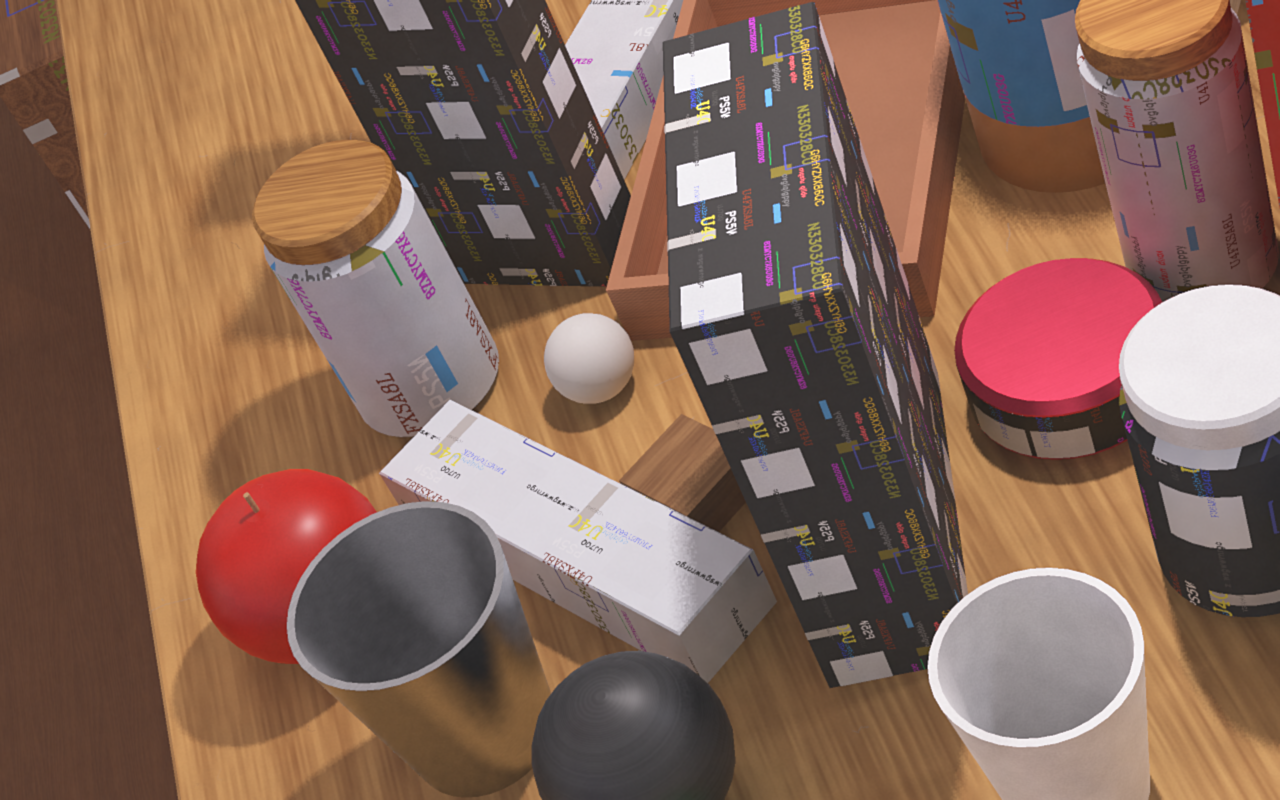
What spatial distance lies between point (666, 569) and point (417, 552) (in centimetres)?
9.7

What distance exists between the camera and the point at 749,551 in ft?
2.91

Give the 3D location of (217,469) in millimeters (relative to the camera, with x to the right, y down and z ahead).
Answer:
(-197, 32, 1069)

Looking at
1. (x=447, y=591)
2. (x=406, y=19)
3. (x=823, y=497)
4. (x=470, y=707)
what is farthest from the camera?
(x=406, y=19)

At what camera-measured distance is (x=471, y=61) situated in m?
0.97

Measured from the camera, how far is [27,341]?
2398 millimetres

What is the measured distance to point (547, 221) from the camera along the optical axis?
41.05 inches

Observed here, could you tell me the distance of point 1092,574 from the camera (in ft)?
2.86

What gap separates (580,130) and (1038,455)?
10.19 inches

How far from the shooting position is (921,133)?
1.02m

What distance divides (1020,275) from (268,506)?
0.32 m

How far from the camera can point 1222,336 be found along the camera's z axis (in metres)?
0.78

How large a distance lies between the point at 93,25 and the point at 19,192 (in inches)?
50.27

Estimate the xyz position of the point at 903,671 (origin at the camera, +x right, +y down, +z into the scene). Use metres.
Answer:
(0.100, 0.103, 0.866)

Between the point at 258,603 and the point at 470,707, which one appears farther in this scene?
the point at 258,603

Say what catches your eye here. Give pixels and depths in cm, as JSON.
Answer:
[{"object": "block", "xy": [688, 474], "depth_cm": 94.0}, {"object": "ball", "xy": [633, 733], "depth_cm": 80.1}]

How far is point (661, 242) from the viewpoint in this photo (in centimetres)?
106.6

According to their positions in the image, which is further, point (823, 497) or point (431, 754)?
point (431, 754)
